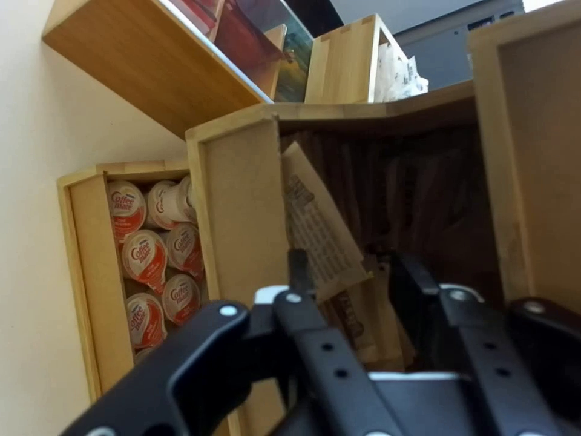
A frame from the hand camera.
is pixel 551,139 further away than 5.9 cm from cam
Yep
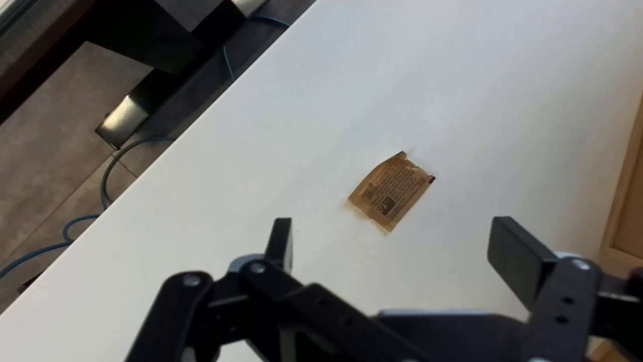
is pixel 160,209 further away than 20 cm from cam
Yep
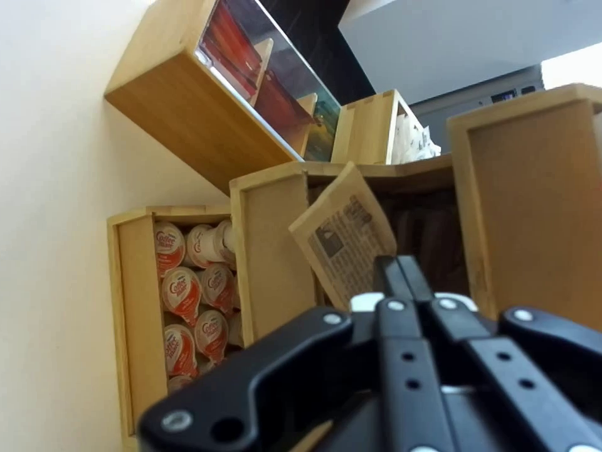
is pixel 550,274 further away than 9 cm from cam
Yep
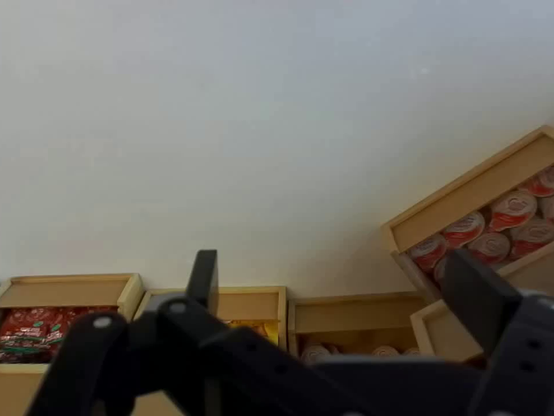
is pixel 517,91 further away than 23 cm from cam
Yep
